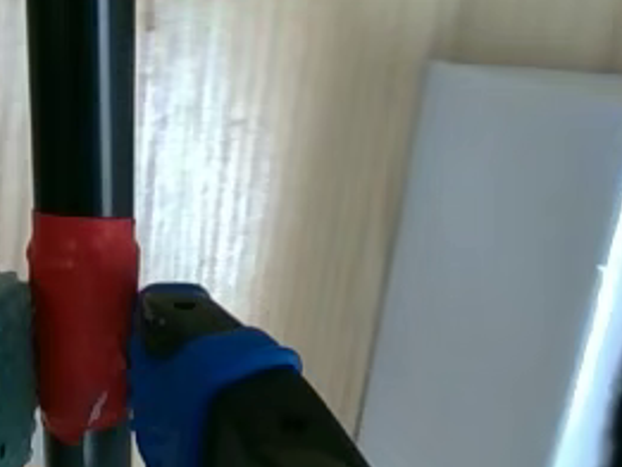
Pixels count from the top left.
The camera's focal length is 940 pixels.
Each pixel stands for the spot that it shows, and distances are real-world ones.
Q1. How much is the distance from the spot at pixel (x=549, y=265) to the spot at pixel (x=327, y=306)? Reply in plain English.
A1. The spot at pixel (x=549, y=265) and the spot at pixel (x=327, y=306) are 73 mm apart.

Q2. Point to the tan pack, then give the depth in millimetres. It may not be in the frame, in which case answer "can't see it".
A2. can't see it

